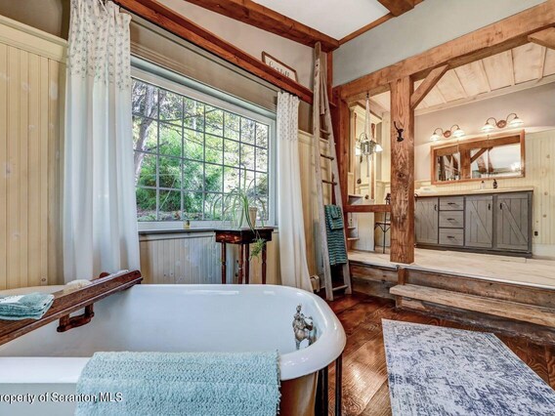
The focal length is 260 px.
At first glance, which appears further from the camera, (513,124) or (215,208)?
(513,124)

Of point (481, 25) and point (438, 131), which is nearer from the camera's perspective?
point (481, 25)

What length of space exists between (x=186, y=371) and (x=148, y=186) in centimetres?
149

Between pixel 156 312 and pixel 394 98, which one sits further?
pixel 394 98

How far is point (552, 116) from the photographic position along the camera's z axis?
4017mm

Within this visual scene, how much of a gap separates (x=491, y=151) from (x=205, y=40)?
15.4 ft

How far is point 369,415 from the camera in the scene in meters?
1.23

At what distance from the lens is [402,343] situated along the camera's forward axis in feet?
6.16

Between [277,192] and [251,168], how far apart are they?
369mm

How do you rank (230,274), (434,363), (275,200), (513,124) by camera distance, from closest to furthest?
(434,363) → (230,274) → (275,200) → (513,124)

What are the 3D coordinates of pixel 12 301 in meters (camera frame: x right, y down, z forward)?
(-0.83, 0.29, 0.78)

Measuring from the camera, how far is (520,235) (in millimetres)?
3782

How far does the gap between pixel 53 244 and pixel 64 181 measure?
0.33 m

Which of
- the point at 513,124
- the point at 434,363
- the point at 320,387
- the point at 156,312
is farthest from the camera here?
the point at 513,124

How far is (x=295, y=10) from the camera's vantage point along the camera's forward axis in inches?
99.2

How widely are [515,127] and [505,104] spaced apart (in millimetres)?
428

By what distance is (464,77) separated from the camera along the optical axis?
389 centimetres

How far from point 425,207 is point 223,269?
386cm

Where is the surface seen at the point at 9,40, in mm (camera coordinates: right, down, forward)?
(-1259, -786, 1174)

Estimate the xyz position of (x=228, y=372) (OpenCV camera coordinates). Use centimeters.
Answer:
(-12, 39, 62)

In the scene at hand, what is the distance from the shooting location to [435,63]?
2.65 m

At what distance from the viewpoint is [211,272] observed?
2.07 metres

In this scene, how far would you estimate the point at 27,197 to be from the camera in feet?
3.95
